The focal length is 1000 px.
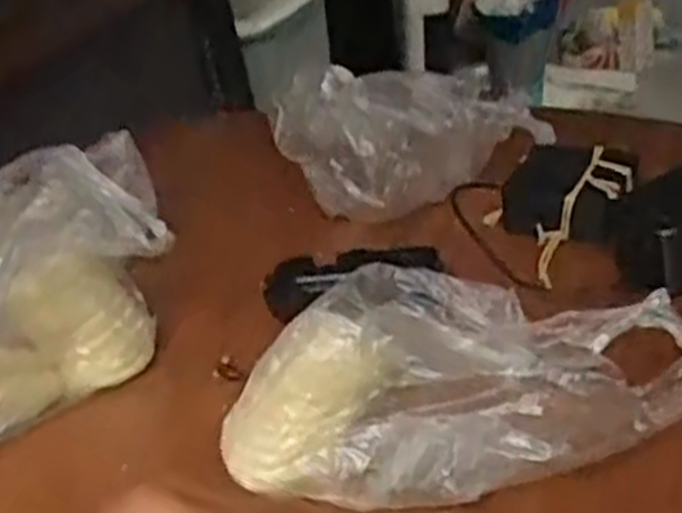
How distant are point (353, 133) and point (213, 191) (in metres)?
0.69

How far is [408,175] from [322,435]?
26.3 centimetres

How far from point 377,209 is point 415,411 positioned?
9.43 inches

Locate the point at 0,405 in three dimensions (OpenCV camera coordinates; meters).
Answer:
(-0.194, 0.085, 0.580)

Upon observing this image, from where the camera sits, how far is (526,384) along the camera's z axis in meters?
0.51

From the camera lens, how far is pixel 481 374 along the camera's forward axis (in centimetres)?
52.3

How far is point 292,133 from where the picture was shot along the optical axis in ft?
2.31

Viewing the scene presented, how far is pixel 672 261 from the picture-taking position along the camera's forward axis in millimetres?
764

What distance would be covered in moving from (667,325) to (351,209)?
0.977 feet

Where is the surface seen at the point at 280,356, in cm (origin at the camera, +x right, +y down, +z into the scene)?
(-3.2, 5.3, 52.6)

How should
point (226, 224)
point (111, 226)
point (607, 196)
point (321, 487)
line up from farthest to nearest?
1. point (226, 224)
2. point (607, 196)
3. point (111, 226)
4. point (321, 487)

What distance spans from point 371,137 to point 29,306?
9.77 inches

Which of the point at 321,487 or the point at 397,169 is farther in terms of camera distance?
the point at 397,169

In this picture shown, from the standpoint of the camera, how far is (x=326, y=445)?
0.50 metres

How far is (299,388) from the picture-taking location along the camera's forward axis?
51.3 centimetres

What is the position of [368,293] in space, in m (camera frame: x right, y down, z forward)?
(0.014, 0.019, 0.526)

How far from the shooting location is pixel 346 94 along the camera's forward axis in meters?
0.68

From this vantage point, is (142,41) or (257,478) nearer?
(257,478)

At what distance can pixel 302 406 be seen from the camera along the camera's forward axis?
20.17 inches

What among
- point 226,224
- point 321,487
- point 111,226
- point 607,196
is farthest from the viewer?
point 226,224

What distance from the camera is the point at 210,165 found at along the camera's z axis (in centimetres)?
132.8

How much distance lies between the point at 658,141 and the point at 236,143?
2.061ft

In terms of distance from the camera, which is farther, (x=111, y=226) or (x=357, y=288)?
(x=111, y=226)
